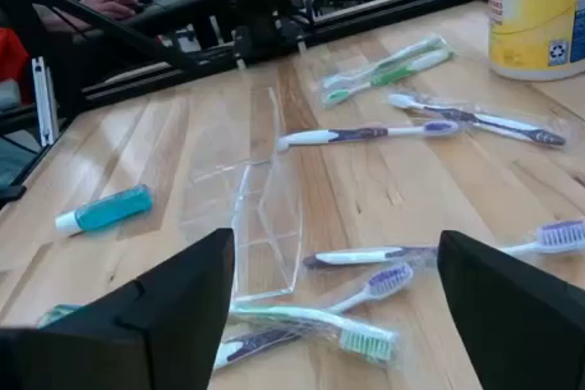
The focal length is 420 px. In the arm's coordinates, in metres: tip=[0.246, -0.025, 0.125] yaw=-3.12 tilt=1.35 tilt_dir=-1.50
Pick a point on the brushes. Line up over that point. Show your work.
Brushes: pixel (335, 326)
Spot straight below the gripper: below the image
Gap right in the image ≈ -0.021 m
Gap up in the image ≈ 0.074 m
Image right, in the arm's axes = (cos(yaw), sin(yaw)) = (cos(-3.12), sin(-3.12)) = (-1.000, -0.022)
Image up, in the arm's axes = (-sin(yaw), cos(yaw)) = (0.022, -1.000)
Move = gap right × image right + gap up × image up = -0.021 × (-1.000, -0.022) + 0.074 × (0.022, -1.000) = (0.023, -0.074) m
Goal = tip + move = (0.246, -0.025) + (0.023, -0.074) = (0.269, -0.099) m
Length of the move = √(0.023² + (-0.074)²) = 0.077 m
Lined up to begin with (within 0.02 m)? 0.077 ≥ 0.02, so no
